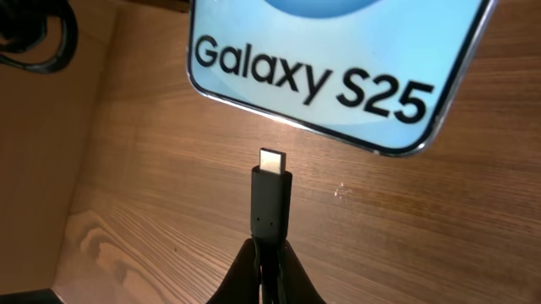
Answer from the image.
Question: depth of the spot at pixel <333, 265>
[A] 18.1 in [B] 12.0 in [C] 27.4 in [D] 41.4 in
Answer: B

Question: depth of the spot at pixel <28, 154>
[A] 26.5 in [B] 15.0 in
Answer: A

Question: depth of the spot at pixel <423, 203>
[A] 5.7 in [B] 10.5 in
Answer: B

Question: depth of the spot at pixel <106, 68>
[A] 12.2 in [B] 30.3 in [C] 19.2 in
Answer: B

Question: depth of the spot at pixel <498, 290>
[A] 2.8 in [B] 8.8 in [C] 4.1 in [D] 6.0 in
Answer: B

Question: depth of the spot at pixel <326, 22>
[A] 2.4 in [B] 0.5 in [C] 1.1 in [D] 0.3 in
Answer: A

